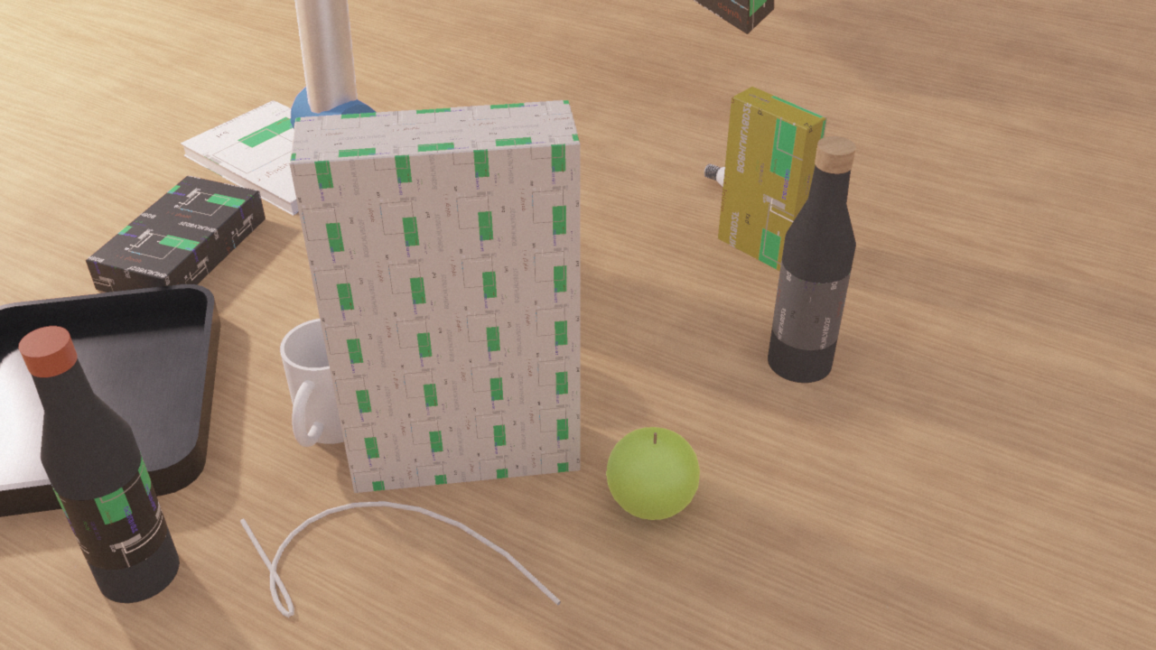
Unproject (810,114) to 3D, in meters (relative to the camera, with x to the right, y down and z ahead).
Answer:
(0.222, -0.201, 1.036)

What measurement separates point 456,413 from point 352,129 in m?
0.242

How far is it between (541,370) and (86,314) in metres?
0.504

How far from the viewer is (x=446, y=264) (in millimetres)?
759

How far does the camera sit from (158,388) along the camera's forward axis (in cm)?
98.7

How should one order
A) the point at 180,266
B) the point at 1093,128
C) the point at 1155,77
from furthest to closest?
the point at 1155,77
the point at 1093,128
the point at 180,266

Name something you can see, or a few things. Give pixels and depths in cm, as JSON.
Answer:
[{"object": "bottle", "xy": [815, 271], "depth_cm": 91.5}]

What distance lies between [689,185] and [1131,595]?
63.8 centimetres

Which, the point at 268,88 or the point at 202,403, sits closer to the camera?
the point at 202,403

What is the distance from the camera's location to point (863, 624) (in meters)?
0.795

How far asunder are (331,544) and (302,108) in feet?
1.528

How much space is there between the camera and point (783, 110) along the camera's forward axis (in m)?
1.042

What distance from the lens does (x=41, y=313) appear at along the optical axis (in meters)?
1.047

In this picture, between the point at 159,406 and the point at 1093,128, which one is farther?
the point at 1093,128

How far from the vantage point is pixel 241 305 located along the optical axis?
1085 millimetres

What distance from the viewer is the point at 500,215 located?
29.12 inches

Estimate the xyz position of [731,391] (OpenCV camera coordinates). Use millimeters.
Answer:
(140, 60, 987)

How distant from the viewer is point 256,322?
3.490 ft
